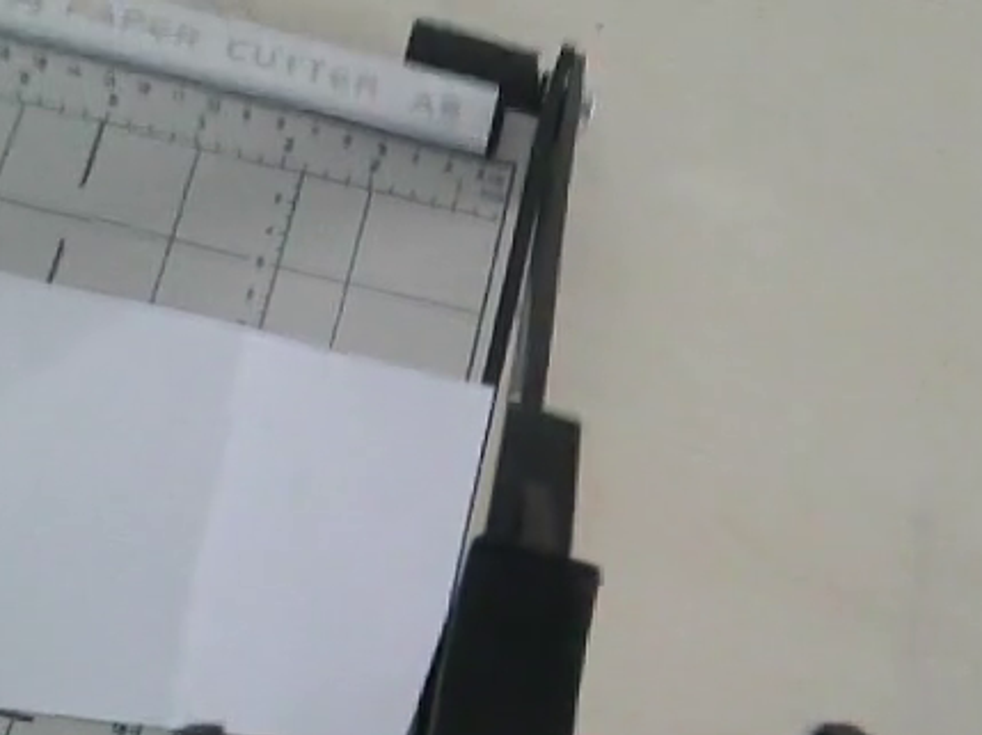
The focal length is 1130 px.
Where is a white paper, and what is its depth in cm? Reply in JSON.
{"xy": [81, 504], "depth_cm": 29.4}
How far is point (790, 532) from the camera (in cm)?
35.8
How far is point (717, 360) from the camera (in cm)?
37.1
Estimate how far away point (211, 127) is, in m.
0.330
